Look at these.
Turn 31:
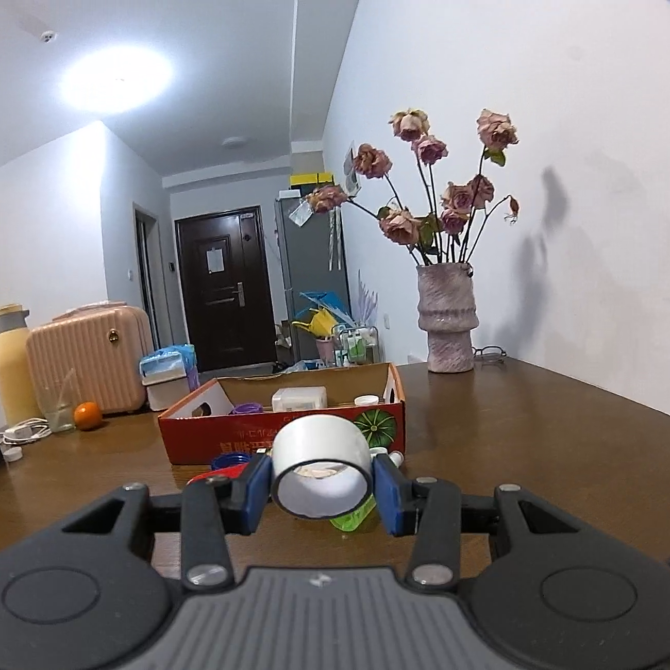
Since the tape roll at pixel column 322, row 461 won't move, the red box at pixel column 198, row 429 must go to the right in the image to meet it.
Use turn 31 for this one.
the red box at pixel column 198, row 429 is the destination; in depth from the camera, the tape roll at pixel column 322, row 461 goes farther
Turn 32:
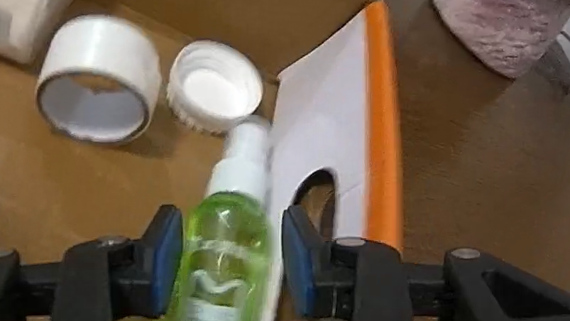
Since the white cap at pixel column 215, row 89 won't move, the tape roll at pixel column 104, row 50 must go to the right in the image to meet it.
